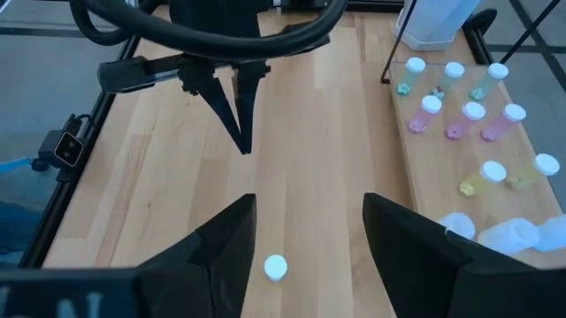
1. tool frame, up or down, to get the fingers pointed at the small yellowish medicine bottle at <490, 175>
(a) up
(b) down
(b) down
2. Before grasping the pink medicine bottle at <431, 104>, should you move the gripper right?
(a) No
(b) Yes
(b) Yes
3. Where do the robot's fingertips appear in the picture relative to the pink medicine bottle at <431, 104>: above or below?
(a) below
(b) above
(a) below
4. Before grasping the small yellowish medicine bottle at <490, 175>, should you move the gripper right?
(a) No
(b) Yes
(b) Yes
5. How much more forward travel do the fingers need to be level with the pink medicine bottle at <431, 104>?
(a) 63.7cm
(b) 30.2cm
(b) 30.2cm
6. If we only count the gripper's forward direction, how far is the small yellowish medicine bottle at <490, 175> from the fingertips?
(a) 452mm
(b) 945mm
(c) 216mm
(c) 216mm
